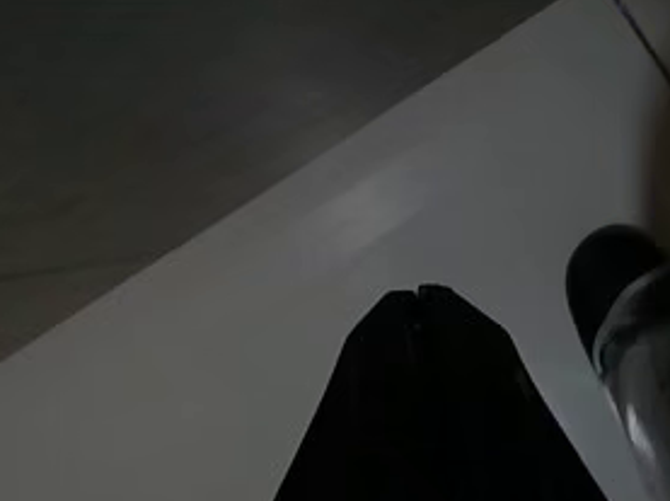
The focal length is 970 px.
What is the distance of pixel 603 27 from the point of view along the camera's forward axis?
1.972 feet

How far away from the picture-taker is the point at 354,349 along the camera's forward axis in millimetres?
95

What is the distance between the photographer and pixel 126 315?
28.64 inches

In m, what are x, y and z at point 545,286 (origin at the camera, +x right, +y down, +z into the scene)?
(0.137, 0.023, 0.627)

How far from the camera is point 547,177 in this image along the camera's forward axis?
624mm

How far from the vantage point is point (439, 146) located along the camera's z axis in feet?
2.095

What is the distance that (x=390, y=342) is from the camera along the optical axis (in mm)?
93

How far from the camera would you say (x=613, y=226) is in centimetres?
60.7

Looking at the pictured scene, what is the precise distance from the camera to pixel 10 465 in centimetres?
78.1

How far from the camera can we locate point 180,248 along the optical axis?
0.695 metres
